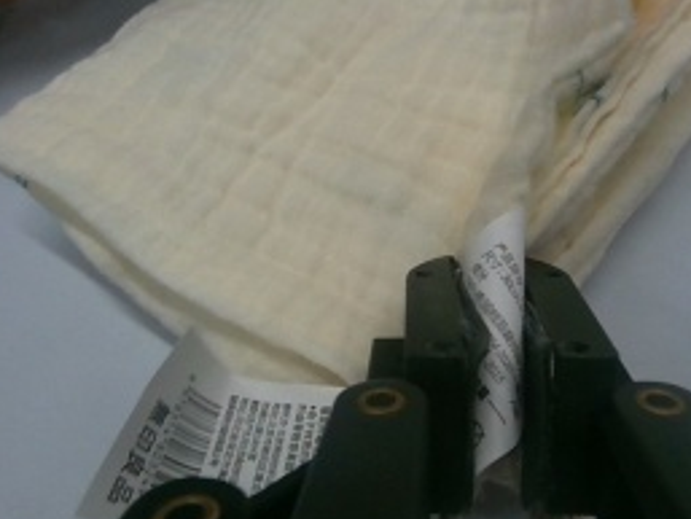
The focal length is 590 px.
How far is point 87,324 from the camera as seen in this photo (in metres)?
0.168

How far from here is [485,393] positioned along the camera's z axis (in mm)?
84

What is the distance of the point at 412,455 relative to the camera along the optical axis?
0.062 m

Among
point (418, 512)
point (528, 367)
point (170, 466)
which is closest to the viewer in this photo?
point (418, 512)

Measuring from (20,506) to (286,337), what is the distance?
0.075m

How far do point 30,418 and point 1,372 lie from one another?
0.019 m

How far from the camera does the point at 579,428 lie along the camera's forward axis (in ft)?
0.236

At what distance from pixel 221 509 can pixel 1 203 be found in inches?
7.08

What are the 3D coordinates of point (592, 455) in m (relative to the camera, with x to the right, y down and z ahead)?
(0.032, 0.026, 0.072)

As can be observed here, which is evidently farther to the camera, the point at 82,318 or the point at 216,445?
the point at 82,318

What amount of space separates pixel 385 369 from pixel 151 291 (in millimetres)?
89

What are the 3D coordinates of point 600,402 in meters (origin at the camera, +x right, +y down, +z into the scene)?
(0.033, 0.018, 0.070)

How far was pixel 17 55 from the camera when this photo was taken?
0.243 metres

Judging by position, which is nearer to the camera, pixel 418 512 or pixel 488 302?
pixel 418 512

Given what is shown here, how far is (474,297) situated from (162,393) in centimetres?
6.5

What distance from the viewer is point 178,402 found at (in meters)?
0.118

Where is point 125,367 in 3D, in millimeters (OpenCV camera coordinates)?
(-55, 27, 157)

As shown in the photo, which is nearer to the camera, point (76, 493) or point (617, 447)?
point (617, 447)

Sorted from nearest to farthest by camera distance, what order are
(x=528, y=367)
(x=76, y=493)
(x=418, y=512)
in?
1. (x=418, y=512)
2. (x=528, y=367)
3. (x=76, y=493)

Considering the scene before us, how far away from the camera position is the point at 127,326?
0.162 m

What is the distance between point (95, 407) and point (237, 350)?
0.144ft

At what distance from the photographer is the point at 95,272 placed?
0.178 meters

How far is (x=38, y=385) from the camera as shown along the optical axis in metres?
0.163
